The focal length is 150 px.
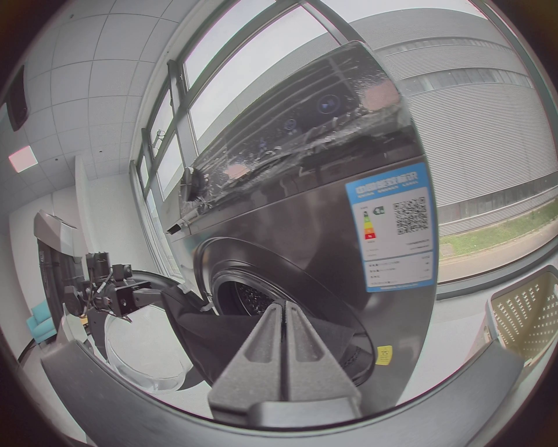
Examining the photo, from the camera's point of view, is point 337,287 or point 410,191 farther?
point 337,287

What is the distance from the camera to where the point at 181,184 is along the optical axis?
23.9cm

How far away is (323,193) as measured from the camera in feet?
0.42

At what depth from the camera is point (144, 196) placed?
272.0 cm

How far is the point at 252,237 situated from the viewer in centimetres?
19.3

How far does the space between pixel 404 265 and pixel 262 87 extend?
44.99 inches

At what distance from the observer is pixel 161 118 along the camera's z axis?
1.52 m

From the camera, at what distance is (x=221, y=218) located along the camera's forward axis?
0.701 feet

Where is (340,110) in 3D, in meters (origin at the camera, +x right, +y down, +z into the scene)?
(0.047, -0.086, 0.094)

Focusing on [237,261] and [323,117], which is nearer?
[323,117]

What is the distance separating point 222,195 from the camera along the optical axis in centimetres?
18.9

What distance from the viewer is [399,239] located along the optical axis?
0.10m

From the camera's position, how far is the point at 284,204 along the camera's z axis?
0.15 m

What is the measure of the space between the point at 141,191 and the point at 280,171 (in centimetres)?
413.1

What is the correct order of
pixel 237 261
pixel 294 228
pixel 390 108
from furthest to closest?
pixel 237 261 > pixel 294 228 > pixel 390 108

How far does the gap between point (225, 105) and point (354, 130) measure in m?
1.31

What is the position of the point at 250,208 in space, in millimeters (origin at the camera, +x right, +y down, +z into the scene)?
(-35, -17, 177)

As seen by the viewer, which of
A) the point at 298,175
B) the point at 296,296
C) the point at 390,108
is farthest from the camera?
the point at 296,296

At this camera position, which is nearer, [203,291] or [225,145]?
[225,145]

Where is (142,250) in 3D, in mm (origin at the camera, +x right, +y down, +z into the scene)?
(-3104, 619, 2671)

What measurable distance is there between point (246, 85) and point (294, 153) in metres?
1.16

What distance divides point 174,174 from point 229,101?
50.14 inches

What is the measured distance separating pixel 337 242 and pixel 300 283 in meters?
0.08
